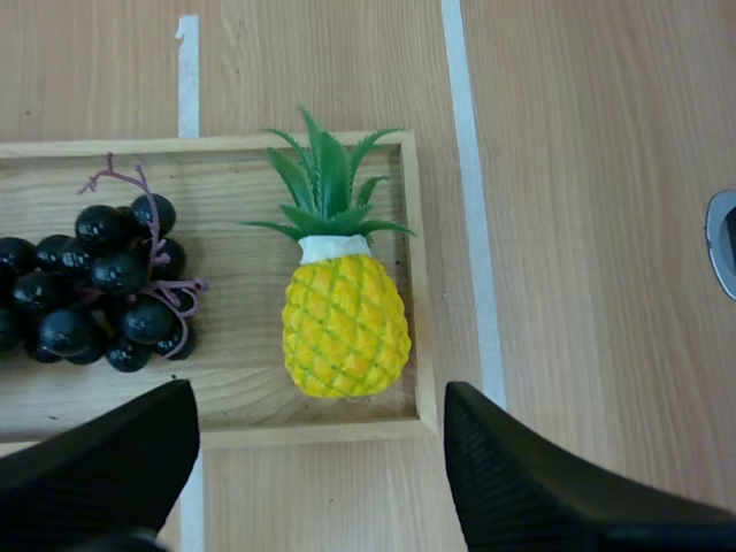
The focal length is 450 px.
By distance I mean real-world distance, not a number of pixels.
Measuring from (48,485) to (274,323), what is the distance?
0.17m

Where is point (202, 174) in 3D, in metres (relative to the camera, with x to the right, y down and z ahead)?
(-0.094, -0.059, 0.250)

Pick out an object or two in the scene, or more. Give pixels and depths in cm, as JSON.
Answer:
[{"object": "pineapple", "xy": [345, 324], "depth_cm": 18.3}, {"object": "grapes", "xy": [99, 288], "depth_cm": 19.6}]

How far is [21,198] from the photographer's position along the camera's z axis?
24.5 cm

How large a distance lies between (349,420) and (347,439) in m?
0.01

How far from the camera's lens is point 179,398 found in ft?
0.36

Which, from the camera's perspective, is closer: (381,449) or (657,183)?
(381,449)

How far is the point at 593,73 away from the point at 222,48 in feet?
0.75

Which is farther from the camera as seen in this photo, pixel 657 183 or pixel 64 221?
pixel 657 183

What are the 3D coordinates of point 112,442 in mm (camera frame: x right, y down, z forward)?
(-47, 30, 81)

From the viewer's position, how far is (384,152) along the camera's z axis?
0.814 ft

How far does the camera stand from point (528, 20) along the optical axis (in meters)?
0.28

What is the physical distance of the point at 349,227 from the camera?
0.20 meters

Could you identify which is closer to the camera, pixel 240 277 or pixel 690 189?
pixel 240 277

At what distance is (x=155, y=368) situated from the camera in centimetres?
23.4

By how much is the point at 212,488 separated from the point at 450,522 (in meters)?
0.13

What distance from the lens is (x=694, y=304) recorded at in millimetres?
255

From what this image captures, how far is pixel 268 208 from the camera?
24.8 centimetres
